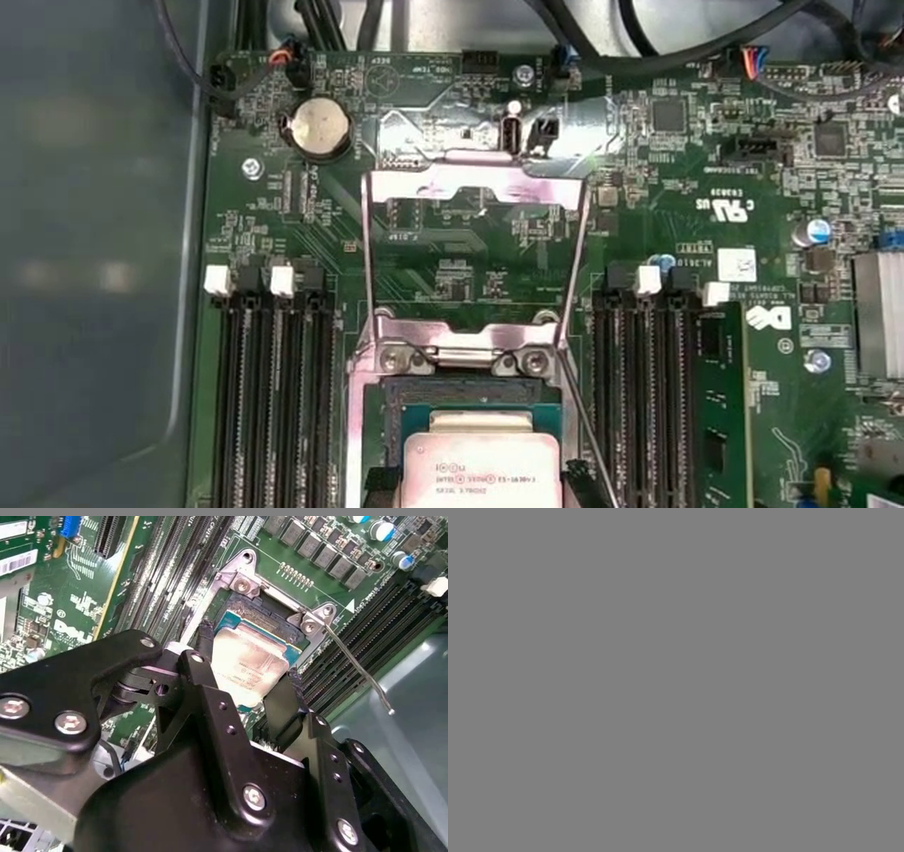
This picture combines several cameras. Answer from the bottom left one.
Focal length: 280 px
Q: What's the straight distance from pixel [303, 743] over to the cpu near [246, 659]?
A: about 5.6 centimeters
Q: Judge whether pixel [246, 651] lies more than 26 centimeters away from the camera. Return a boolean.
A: false
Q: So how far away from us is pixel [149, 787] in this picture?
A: about 5.9 centimeters
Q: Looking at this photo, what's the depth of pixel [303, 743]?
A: about 10.5 centimeters
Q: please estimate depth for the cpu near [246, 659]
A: about 14.4 centimeters
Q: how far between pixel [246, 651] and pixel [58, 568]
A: about 11.7 centimeters
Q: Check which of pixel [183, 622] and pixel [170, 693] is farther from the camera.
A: pixel [183, 622]
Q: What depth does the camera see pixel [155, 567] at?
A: about 15.1 centimeters
